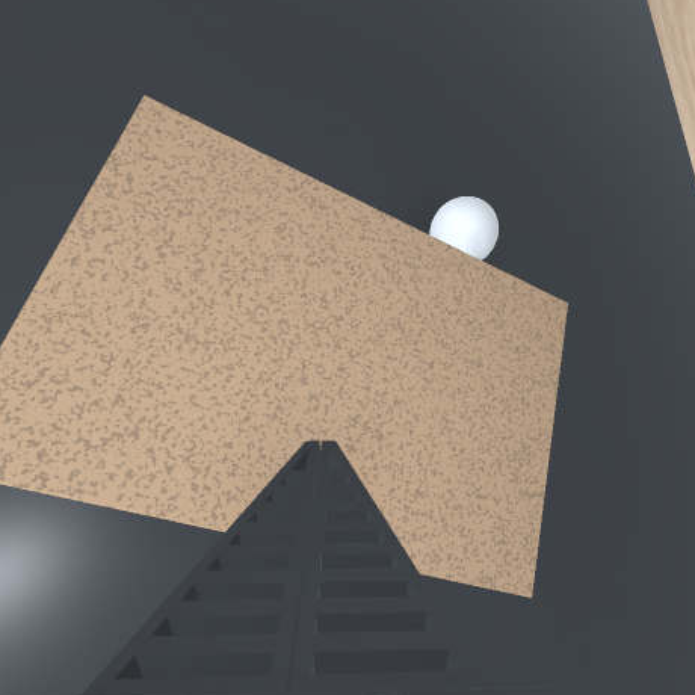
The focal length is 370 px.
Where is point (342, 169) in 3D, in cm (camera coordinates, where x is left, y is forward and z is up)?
(0.3, 28.3, 13.0)

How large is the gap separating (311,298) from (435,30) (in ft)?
1.089

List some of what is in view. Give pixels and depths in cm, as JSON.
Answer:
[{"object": "box", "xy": [268, 352], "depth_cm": 15.4}, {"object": "bulb", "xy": [467, 225], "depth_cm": 25.0}]

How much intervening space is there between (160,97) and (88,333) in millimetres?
196

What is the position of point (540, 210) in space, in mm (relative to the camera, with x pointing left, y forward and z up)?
(-175, 338, 122)

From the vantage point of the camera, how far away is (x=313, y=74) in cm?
29.5

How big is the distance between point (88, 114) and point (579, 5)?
51.7 cm

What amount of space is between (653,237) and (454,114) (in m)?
0.246

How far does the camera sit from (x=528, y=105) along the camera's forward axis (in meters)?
0.364

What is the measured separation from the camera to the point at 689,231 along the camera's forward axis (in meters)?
0.403

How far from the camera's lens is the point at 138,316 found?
143 mm

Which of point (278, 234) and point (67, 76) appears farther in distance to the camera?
point (67, 76)

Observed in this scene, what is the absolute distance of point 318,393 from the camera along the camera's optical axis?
156 mm

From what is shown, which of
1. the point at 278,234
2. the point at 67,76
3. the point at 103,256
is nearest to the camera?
the point at 103,256

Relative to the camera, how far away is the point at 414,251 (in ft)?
0.614

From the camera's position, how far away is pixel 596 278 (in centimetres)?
34.1

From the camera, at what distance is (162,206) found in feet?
0.510
